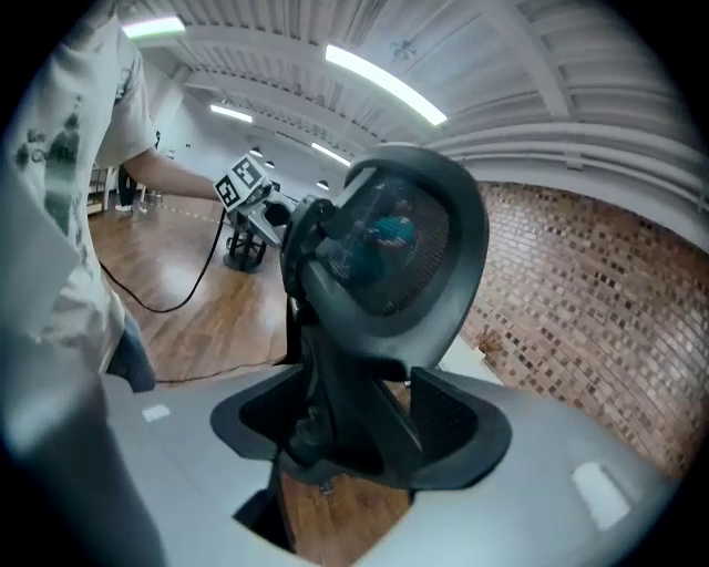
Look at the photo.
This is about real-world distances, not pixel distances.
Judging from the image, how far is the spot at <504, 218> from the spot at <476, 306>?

Around 0.92 m.

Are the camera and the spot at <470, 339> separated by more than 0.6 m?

Yes.

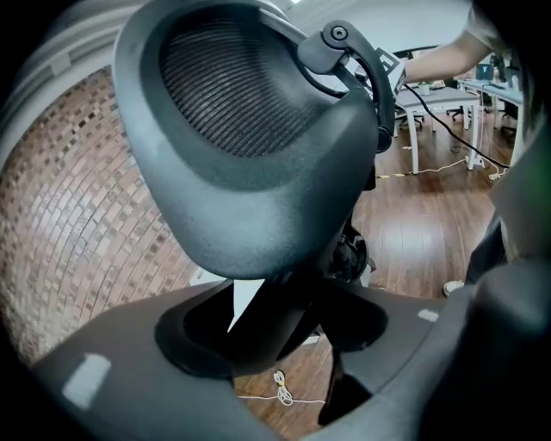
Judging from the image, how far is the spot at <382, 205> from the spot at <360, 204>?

Around 0.24 m.

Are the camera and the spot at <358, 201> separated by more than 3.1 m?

No.

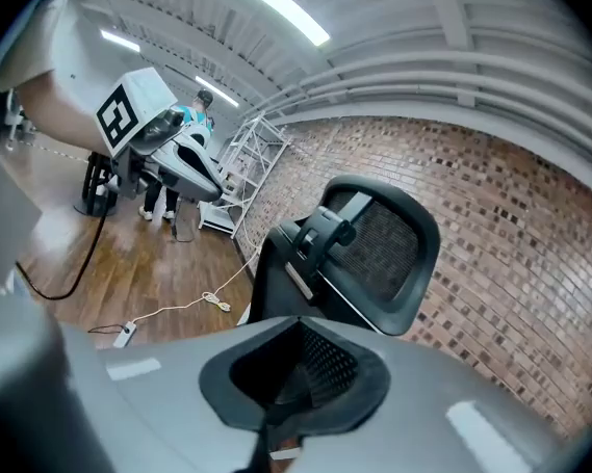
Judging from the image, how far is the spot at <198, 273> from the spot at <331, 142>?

Around 2.10 m.

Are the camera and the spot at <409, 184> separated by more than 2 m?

No.

